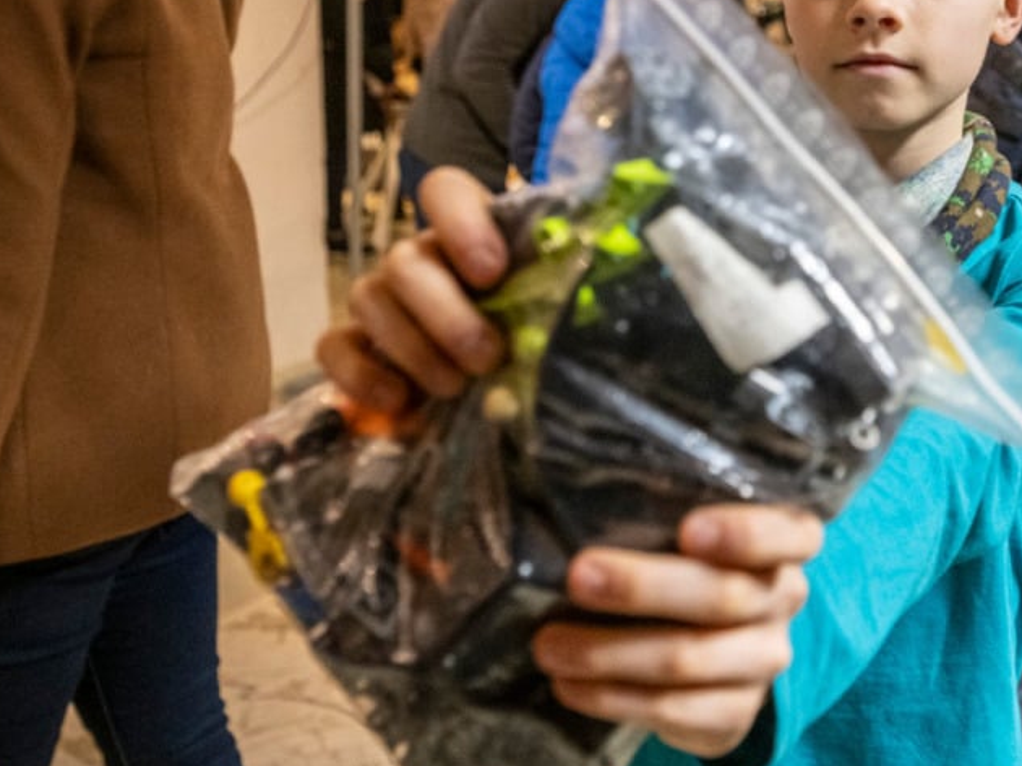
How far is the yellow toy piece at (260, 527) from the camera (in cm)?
49.4
